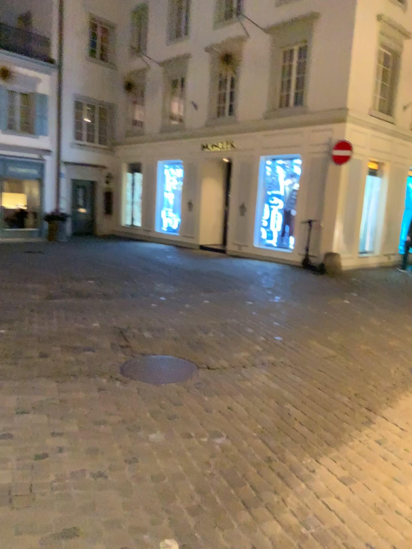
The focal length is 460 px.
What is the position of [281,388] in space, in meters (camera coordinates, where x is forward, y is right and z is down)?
(3.94, 0.65, 1.03)

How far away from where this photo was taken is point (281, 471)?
8.68 ft

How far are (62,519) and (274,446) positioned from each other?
1.36 m

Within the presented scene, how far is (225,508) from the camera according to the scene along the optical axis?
7.54 feet

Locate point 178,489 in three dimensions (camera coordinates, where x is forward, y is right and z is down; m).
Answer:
(2.43, -0.14, 1.16)

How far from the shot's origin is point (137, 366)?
432 centimetres

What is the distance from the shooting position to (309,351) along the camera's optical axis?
4930 mm

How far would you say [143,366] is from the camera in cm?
434

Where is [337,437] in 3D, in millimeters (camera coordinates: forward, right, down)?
(3092, 885, 1136)

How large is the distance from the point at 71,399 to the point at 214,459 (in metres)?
1.33

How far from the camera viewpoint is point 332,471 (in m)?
2.67

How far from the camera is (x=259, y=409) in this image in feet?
11.5

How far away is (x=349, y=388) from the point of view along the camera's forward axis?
397cm

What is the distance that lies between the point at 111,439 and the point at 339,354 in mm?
2810

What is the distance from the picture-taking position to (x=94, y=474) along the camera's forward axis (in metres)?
2.53

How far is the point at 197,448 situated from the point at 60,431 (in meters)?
0.91
